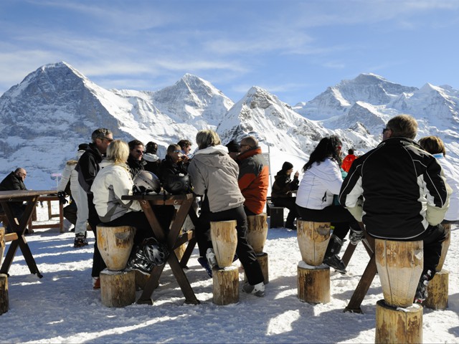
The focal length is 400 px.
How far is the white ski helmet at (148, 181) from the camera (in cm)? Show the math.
Opposite edges: (133, 181), (160, 181)
Physical size ≈ 25.7 cm
Size in pixels = 160 − 133 = 27 px
Distance = focal length × physical size ÷ size in pixels = 400 × 25.7 ÷ 27 = 380.7 cm
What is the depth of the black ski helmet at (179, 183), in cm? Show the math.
Opposite edges: (163, 183), (190, 183)
Physical size ≈ 25.6 cm
Size in pixels = 190 − 163 = 27 px
Distance = focal length × physical size ÷ size in pixels = 400 × 25.6 ÷ 27 = 379.3 cm
